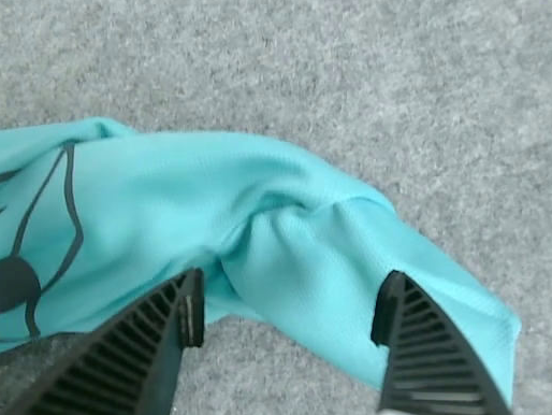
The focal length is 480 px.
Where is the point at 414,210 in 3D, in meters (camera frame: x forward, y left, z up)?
(0.199, -0.056, -0.001)

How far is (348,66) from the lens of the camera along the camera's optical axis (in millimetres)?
217

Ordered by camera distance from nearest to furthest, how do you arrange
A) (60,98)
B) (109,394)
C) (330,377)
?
(109,394)
(330,377)
(60,98)

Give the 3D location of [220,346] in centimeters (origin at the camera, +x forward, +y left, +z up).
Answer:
(19.9, 2.3, -5.7)

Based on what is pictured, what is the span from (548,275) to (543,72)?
0.275ft

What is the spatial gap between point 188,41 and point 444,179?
0.14 metres

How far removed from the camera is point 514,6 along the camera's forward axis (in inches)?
8.31

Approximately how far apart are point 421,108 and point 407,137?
0.01m

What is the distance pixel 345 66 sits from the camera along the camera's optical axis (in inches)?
8.57

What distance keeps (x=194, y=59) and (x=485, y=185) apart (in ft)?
0.47

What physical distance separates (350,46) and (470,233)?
0.10 meters

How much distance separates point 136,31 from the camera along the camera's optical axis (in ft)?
0.78

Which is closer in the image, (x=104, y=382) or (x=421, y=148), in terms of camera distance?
(x=104, y=382)

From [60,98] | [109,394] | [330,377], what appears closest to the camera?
[109,394]

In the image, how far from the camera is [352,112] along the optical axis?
0.697ft

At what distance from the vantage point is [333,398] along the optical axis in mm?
188

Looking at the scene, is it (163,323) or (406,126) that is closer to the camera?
(163,323)

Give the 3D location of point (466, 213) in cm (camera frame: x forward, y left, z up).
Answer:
(19.6, -7.6, -0.2)

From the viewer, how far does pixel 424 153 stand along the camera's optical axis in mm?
204

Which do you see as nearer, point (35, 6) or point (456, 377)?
point (456, 377)

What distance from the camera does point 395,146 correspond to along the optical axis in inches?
8.12

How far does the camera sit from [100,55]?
239 millimetres

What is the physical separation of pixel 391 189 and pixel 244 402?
0.10 meters
